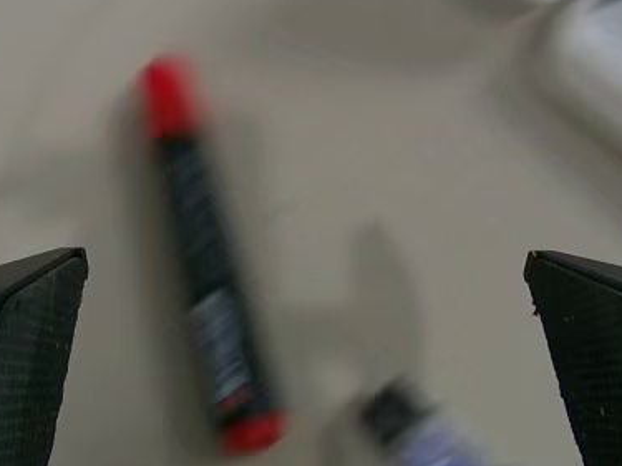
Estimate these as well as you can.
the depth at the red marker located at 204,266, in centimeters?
18.2 cm.
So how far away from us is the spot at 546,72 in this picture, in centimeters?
20.7 cm.
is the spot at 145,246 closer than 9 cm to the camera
No.
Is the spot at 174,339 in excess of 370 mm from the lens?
No.
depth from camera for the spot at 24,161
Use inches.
8.4 in.
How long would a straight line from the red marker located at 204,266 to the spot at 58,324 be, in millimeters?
94 mm.
